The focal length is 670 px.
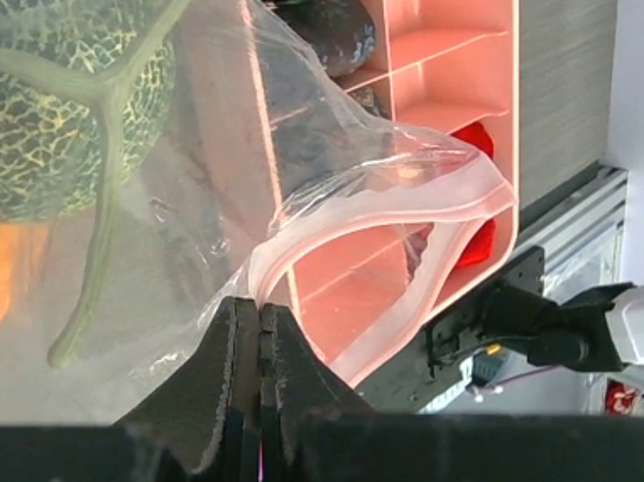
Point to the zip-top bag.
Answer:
(222, 158)

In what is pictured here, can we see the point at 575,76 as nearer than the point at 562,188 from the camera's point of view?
Yes

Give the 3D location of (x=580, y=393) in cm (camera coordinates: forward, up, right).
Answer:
(95.4, -21.2, 35.9)

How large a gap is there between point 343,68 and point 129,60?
0.577 ft

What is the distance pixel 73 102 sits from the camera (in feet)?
0.677

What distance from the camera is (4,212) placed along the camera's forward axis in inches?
8.70

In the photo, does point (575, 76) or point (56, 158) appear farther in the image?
point (575, 76)

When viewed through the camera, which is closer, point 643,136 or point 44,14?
point 44,14

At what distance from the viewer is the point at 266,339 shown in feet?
0.376

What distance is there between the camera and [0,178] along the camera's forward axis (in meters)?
0.213

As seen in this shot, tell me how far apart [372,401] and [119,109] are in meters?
0.457

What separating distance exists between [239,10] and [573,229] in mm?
663

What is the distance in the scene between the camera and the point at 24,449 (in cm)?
3.2

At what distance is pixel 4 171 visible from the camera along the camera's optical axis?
212mm

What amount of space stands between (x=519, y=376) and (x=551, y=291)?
0.108 metres

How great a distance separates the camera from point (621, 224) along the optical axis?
35.46 inches

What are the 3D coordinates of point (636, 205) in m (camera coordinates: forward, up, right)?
(0.886, 0.046, 0.405)

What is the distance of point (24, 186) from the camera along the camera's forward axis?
0.215 meters
